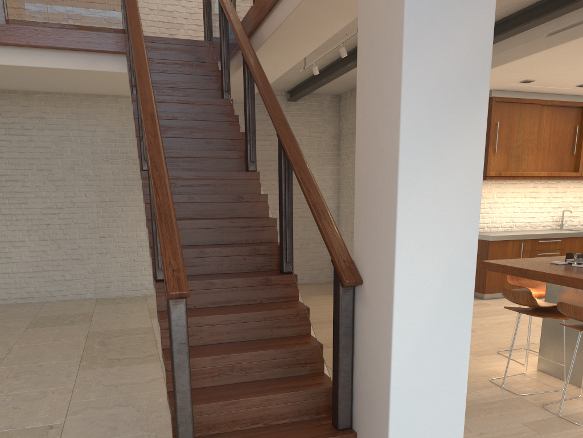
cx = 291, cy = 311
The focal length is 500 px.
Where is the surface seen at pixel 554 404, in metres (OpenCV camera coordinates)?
(1.89, 0.66, 3.56)

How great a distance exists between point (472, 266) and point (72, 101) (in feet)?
21.1

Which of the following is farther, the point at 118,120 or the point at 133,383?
the point at 118,120

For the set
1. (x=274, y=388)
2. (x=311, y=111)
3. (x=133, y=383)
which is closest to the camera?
(x=274, y=388)

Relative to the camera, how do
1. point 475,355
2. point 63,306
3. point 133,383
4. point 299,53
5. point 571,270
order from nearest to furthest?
point 571,270 < point 133,383 < point 475,355 < point 299,53 < point 63,306

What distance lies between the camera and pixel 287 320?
132 inches

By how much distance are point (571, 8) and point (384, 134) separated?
2.94 metres

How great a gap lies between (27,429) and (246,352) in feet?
5.10

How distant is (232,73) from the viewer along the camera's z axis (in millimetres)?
4795

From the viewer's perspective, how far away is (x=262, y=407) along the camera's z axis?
9.42ft

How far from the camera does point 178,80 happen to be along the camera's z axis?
533 cm

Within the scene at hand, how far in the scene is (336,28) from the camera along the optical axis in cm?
425

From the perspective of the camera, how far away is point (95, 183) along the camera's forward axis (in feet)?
23.3

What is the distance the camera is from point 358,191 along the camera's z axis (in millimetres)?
2560

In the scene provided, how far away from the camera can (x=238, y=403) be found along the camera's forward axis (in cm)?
282

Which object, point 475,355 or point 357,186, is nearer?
point 357,186

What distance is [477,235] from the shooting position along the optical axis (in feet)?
7.78

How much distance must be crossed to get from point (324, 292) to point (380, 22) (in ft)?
4.62

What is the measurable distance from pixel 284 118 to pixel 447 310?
76.7 inches

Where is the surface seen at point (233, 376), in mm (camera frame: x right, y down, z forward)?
(-358, 394, 3042)

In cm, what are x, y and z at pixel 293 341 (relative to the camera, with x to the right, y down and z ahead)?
(1, 19, 327)

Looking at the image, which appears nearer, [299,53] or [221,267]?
[221,267]

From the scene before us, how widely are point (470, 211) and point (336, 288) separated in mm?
773
